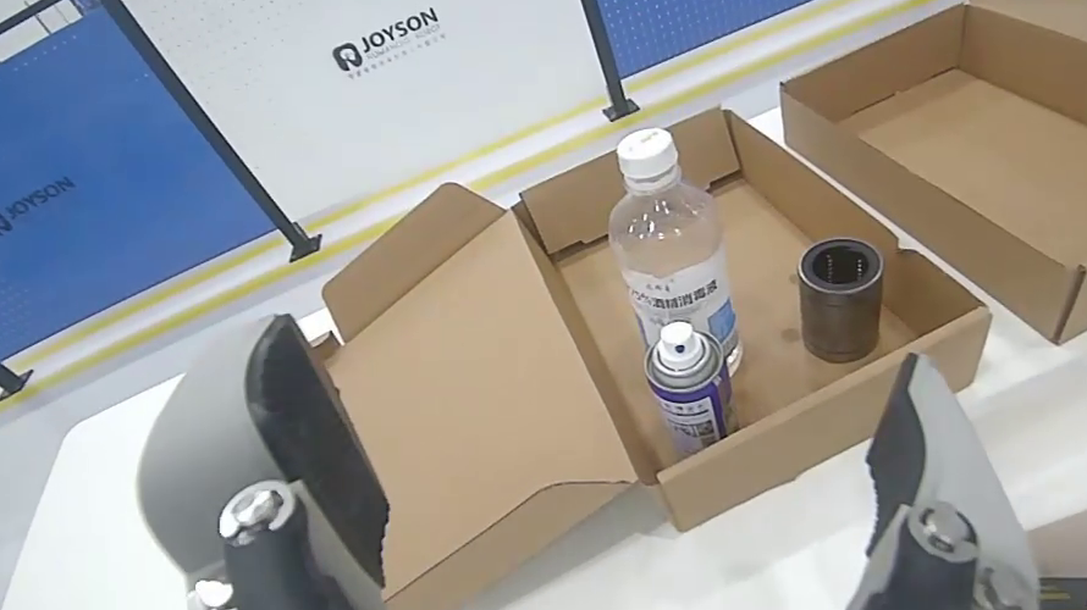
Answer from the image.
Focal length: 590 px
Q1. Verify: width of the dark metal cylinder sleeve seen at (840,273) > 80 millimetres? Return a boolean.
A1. false

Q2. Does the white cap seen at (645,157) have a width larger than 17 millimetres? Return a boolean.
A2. true

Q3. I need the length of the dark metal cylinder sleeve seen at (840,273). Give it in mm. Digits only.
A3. 81

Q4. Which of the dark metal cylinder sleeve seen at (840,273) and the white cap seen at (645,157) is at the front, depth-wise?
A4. white cap

